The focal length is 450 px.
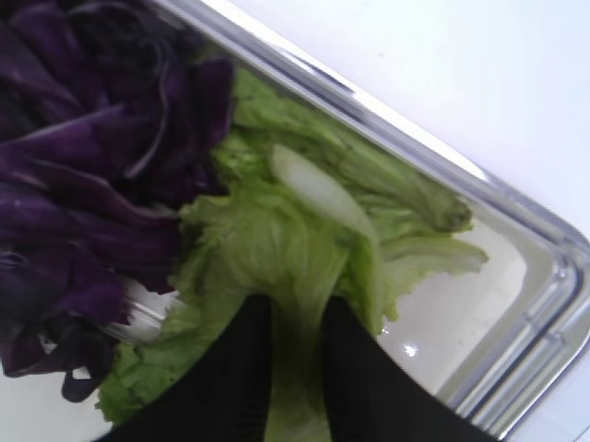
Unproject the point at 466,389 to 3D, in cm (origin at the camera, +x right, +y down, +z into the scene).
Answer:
(6.0, 6.6, 16.3)

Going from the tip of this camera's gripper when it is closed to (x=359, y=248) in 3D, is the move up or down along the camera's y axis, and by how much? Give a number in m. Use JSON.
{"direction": "up", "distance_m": 0.022}

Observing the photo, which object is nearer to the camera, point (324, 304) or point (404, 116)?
point (324, 304)

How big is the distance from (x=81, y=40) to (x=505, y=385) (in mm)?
171

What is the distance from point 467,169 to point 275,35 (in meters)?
0.072

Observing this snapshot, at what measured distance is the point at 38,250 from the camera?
128mm

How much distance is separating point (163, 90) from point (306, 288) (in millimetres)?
58

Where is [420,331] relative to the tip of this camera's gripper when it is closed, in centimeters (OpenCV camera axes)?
(4.3, 1.0, 3.8)

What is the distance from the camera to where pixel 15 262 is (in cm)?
12.5

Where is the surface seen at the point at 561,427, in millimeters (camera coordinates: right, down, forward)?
(99, 82, 169)

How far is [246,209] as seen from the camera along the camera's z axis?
11.5 centimetres

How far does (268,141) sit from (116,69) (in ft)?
0.129

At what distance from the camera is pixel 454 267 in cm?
13.4

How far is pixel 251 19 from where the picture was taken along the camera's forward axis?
13.1cm

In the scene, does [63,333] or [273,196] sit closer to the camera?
[273,196]

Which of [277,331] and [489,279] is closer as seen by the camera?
[277,331]

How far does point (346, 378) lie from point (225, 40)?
0.080 m

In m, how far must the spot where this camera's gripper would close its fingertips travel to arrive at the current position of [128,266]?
0.049

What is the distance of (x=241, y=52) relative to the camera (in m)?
0.109

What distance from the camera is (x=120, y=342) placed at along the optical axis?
0.495 ft

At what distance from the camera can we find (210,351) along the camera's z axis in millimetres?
89

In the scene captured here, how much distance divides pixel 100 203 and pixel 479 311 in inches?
4.90

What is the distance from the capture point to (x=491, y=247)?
0.488 ft

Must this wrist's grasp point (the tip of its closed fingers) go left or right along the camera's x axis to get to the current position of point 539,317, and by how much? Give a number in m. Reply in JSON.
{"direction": "right", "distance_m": 0.056}

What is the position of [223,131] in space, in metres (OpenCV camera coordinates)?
(-0.019, -0.019, 0.115)
